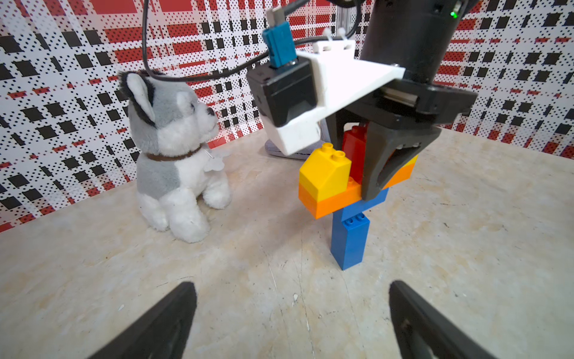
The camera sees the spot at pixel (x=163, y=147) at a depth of 27.4 cm.
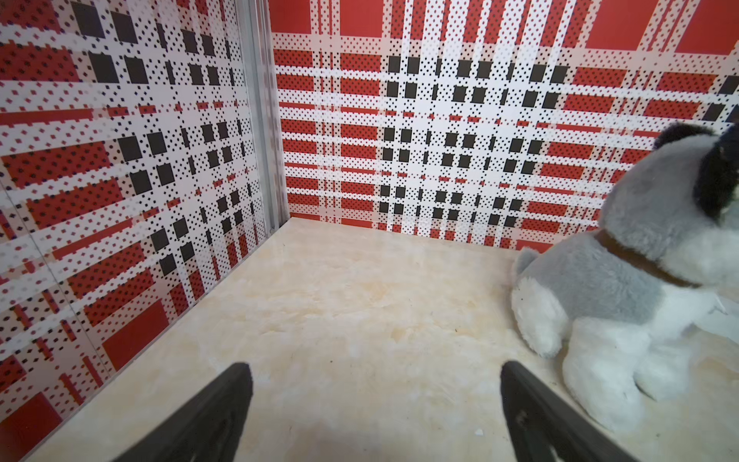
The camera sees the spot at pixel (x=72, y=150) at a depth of 22.4 cm.
